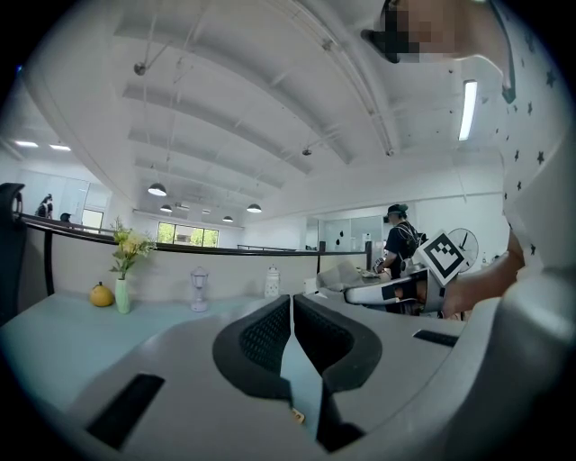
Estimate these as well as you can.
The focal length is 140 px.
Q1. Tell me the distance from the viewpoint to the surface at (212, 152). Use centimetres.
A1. 331.4 cm

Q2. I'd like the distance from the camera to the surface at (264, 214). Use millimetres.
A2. 5712 mm

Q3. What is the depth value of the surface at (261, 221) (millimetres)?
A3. 5608 mm

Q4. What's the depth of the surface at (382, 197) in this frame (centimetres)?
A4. 293.3 cm

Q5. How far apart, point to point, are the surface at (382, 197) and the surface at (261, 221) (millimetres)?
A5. 4389 mm

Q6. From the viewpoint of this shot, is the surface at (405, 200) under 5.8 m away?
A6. yes

